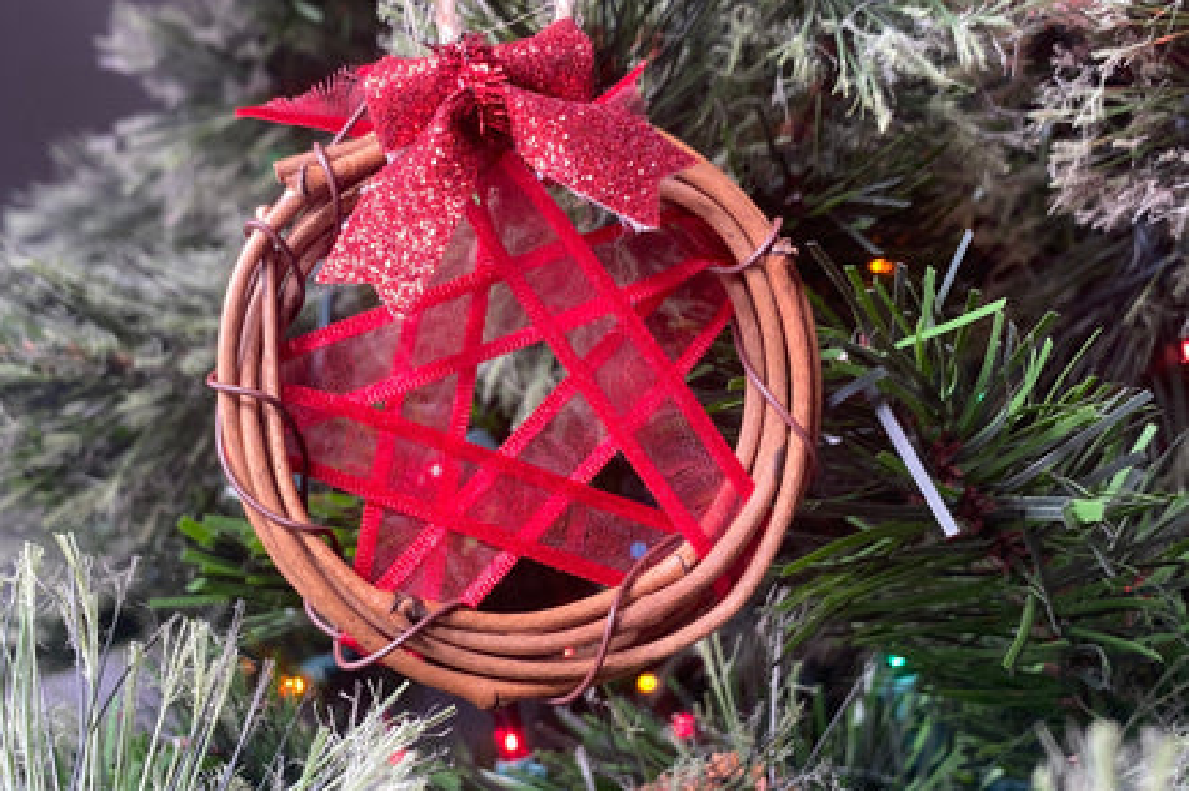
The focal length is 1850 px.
### I'd like the distance from the camera to the red glitter bow.
(A) 113.0cm
(B) 24.3cm
(C) 52.4cm
(D) 243.6cm
B

### How far apart, point to point, are the pentacle wreath ornament located at (484, 309) and the grapevine wreath ring located at (478, 631)?
(A) 2.4cm
(B) 4.6cm
(C) 8.8cm
(D) 16.9cm
B

### The pentacle wreath ornament width?
(A) 8.0cm
(B) 14.4cm
(C) 26.0cm
A

### Looking at the picture, what's the actual width of the grapevine wreath ring located at (478, 631)?
(A) 4.3cm
(B) 7.7cm
(C) 2.4cm
B

